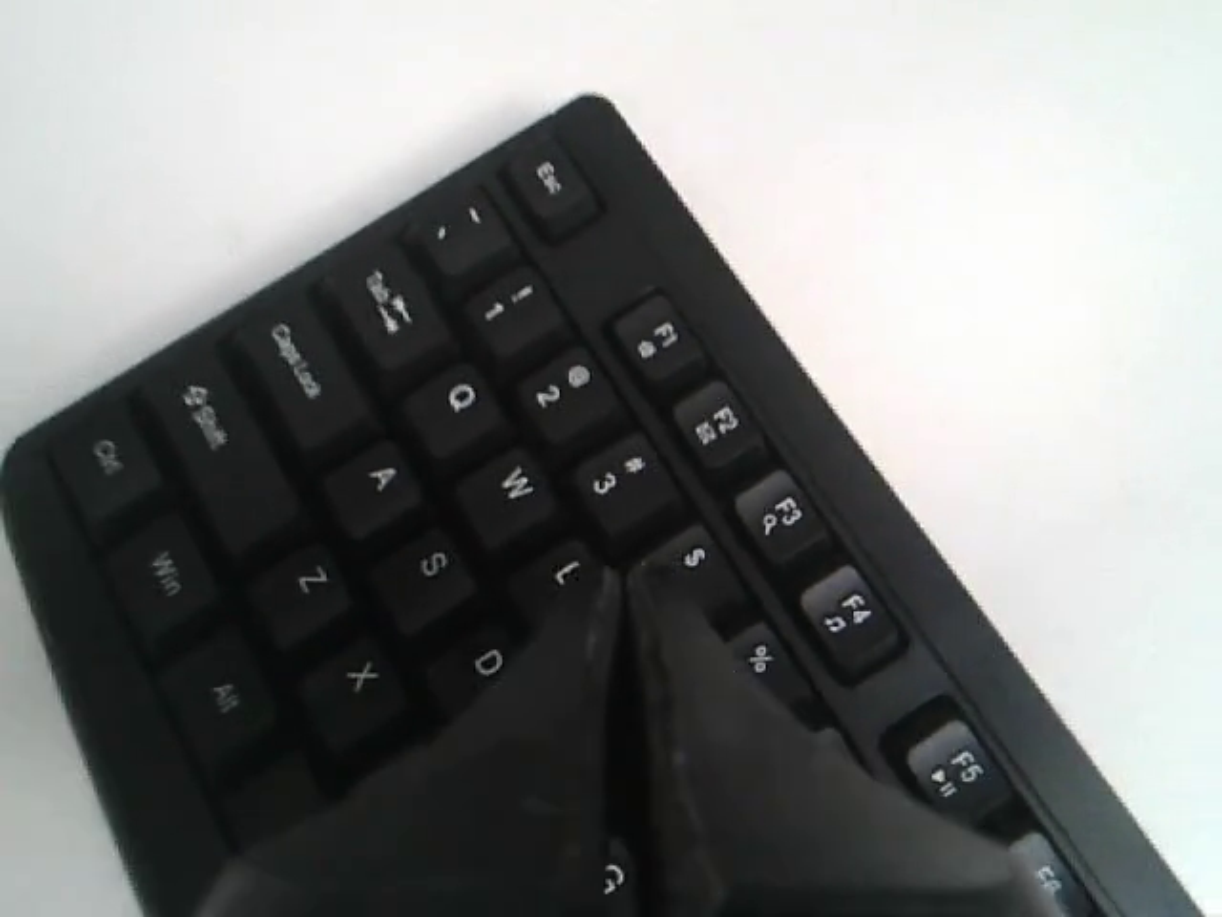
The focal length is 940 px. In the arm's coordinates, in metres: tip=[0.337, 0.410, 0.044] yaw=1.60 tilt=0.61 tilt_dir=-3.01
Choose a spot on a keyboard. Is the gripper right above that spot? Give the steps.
Keyboard: pixel (294, 539)
Where the gripper would land: (632, 676)
Offset right in the image: about -0.059 m
Offset up in the image: about 0.023 m
Image right, in the arm's axes = (cos(yaw), sin(yaw)) = (cos(1.60), sin(1.60)) = (-0.029, 1.000)
Image up, in the arm's axes = (-sin(yaw), cos(yaw)) = (-1.000, -0.029)
Move = offset right * image right + offset up * image up = -0.059 * (-0.029, 1.000) + 0.023 * (-1.000, -0.029) = (-0.021, -0.060) m
New position = tip + move = (0.337, 0.410) + (-0.021, -0.060) = (0.316, 0.350) m
Length of the move = sqrt((-0.021)^2 + (-0.060)^2) = 0.064 m
Lined up (within 0.02 m)? 0.064 >= 0.02, so no
